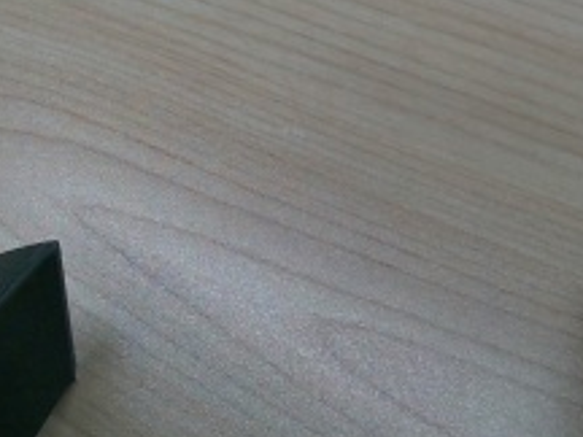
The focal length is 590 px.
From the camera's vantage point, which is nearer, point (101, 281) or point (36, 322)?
point (36, 322)

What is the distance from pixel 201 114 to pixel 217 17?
2.7 cm

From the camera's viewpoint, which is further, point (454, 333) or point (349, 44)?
point (349, 44)

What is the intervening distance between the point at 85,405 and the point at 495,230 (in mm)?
76

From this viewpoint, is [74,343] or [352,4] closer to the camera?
[74,343]

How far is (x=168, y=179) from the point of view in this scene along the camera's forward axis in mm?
113

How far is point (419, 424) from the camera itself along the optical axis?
0.091m

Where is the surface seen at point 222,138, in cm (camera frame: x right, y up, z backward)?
(-1.4, 1.6, -11.7)

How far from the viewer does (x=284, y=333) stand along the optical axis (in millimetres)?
98

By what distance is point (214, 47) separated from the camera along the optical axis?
0.420 feet

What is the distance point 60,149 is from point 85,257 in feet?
0.081

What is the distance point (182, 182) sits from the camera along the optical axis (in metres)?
0.112

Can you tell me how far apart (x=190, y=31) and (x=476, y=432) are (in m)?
0.099

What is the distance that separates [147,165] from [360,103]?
0.045 metres

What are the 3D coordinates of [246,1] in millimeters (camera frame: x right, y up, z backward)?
(-10, 50, -134)

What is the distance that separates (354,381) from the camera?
0.094m

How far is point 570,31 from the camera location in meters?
0.129

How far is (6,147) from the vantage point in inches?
4.60

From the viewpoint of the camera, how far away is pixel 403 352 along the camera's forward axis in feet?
0.316

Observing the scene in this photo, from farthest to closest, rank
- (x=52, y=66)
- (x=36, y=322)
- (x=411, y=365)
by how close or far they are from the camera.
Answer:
(x=52, y=66) → (x=411, y=365) → (x=36, y=322)

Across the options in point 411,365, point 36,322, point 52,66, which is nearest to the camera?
point 36,322

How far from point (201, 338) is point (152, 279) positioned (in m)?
0.014

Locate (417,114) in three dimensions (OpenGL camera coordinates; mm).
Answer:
(25, 21, -119)
